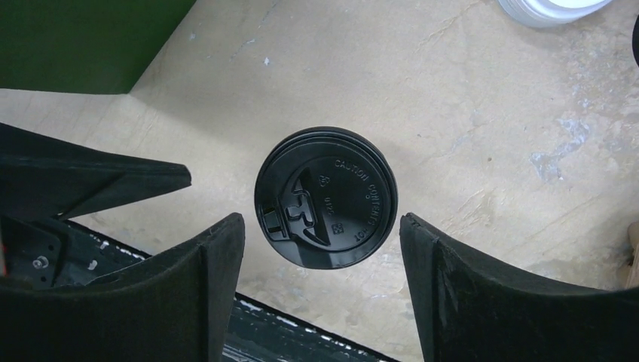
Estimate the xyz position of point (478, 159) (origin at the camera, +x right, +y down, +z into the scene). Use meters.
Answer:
(0.140, -0.025, 0.298)

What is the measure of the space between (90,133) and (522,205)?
425 millimetres

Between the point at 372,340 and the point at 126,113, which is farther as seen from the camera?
the point at 372,340

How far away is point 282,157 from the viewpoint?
0.607ft

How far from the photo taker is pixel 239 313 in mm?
353

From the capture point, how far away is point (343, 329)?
35.0 cm

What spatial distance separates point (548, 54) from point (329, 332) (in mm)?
336

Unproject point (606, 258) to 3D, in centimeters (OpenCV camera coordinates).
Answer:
(26.8, 6.9, 30.9)

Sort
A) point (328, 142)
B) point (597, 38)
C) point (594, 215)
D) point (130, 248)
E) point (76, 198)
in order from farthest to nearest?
point (130, 248) → point (594, 215) → point (597, 38) → point (328, 142) → point (76, 198)

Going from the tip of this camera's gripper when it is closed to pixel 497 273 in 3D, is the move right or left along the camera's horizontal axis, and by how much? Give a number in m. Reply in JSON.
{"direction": "right", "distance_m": 0.044}

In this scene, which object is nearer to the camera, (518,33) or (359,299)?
(518,33)

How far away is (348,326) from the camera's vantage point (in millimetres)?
349

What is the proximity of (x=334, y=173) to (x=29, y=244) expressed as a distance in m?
0.365

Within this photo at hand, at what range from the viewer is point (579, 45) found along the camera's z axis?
0.269 meters

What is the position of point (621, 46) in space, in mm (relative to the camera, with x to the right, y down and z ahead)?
(244, -116, 267)

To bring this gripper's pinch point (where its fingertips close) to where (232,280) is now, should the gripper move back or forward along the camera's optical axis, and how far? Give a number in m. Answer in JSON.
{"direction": "back", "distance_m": 0.020}

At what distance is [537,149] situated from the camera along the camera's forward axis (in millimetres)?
292

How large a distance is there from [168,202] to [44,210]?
0.656 ft

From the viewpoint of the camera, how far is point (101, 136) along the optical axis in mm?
323

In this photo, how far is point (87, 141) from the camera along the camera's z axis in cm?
32.5

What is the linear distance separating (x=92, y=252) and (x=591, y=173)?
19.85 inches

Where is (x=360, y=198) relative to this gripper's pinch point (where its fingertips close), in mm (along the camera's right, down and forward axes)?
(22, -8, 41)

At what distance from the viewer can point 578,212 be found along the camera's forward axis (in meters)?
0.301

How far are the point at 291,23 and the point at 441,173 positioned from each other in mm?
190

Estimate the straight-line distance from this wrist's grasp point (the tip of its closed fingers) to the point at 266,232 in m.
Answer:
0.060

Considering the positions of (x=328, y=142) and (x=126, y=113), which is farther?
(x=126, y=113)

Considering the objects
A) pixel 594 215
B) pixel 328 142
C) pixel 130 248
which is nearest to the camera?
pixel 328 142
